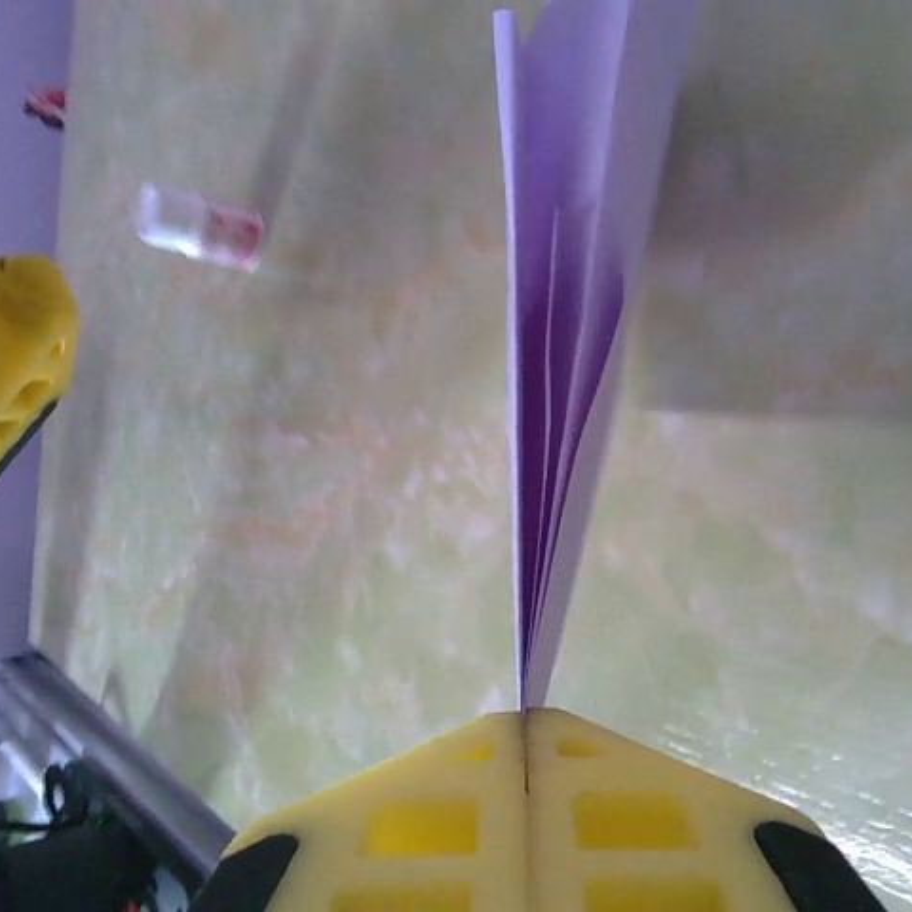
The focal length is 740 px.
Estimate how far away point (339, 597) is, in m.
0.305
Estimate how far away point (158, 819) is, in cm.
40.8
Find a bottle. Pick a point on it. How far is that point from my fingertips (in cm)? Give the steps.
Where the fingertips would meet: at (524, 747), depth: about 9.3 cm
Bottle: at (183, 223), depth: about 33.3 cm
Forward = object depth - fingertip depth = 33.3 - 9.3 = 24.0 cm
Right of the fingertips: about -15.0 cm
Down from the fingertips: about -14.2 cm
Straight-line distance = sqrt(forward^2 + right^2 + down^2) = sqrt(24.0^2 + (-15.0)^2 + (-14.2)^2) = 31.7 cm
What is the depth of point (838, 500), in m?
0.170
